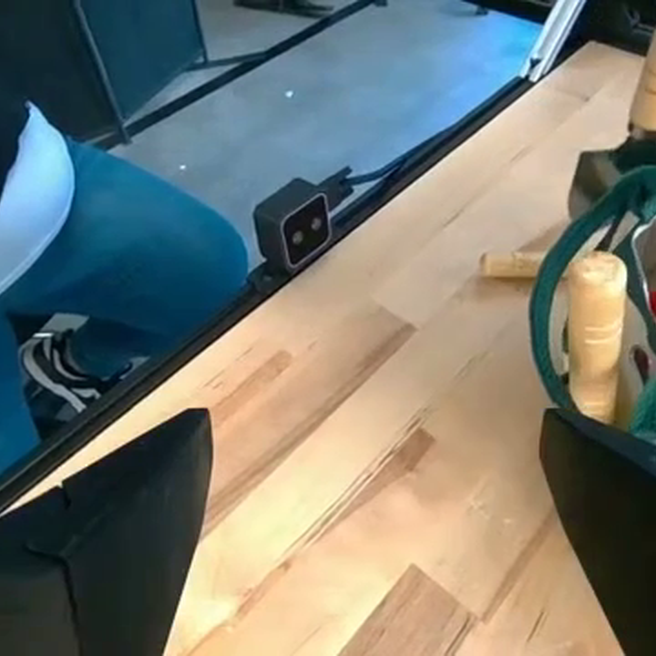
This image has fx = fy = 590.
side-to-side offset of the wooden handle at pixel x=594, y=338 from fingertips
Answer in cm.
7.6 right
